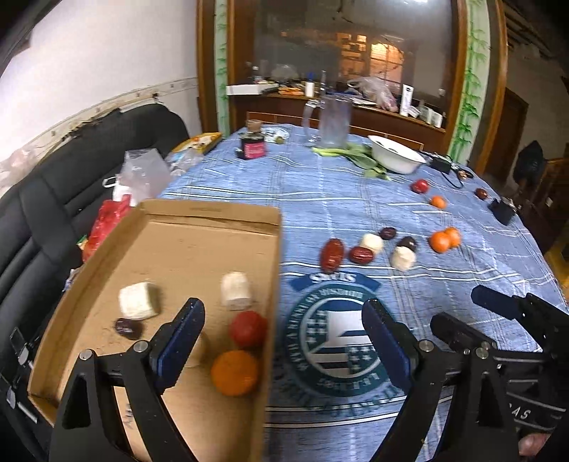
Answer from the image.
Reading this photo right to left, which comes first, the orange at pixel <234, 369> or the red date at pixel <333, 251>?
The red date
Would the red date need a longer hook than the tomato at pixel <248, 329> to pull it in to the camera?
Yes
